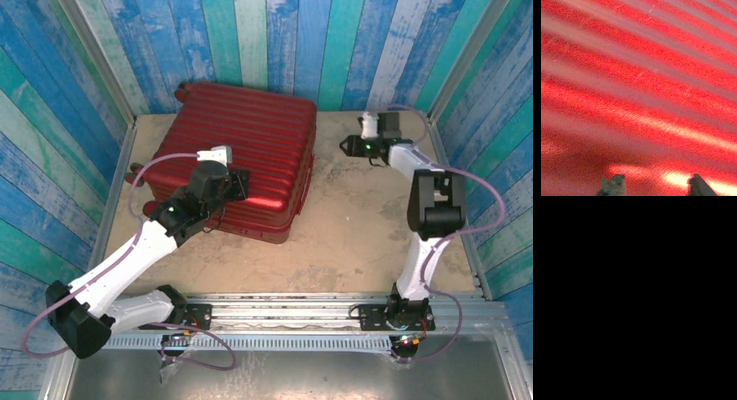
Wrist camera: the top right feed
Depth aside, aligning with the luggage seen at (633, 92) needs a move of 1.5 cm to the left and 2.4 cm up.
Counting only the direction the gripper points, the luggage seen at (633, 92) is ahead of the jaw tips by 5.6 cm.
